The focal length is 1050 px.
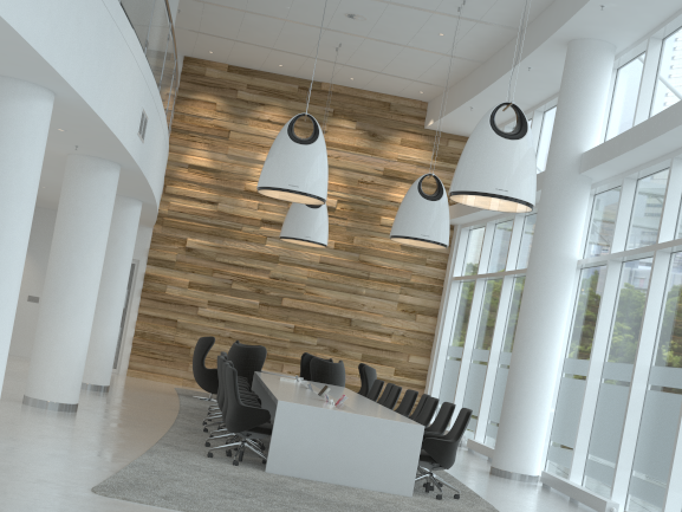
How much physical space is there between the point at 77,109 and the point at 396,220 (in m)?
6.74

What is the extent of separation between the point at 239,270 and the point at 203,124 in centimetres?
309

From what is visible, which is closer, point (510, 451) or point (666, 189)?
point (666, 189)

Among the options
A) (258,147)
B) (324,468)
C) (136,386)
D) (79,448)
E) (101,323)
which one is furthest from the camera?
(258,147)

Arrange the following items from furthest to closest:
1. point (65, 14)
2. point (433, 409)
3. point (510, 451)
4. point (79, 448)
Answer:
point (510, 451), point (433, 409), point (79, 448), point (65, 14)

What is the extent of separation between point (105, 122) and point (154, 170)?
4.56 meters

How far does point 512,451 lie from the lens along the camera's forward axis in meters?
14.4

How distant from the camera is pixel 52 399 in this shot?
12.4 metres

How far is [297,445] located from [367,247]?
11.8 meters

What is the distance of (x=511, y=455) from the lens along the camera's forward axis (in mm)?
14382

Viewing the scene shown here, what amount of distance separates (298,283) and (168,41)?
8.50 m

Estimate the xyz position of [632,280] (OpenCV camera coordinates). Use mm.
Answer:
(3660, 324, 13388)

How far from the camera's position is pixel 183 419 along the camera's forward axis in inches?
557

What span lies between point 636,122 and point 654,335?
3216mm

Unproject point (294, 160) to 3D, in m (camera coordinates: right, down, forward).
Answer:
(-0.56, -1.14, 12.73)

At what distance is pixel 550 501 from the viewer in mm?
12457

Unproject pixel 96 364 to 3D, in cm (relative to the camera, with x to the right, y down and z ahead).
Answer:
(-384, 170, 1620)

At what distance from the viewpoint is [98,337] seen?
16216 mm

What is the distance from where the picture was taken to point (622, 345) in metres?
13.3

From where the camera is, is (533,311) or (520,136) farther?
(533,311)

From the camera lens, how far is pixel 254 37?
19.6 metres

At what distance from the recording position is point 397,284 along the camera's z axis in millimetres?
21898

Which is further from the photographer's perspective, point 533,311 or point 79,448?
point 533,311
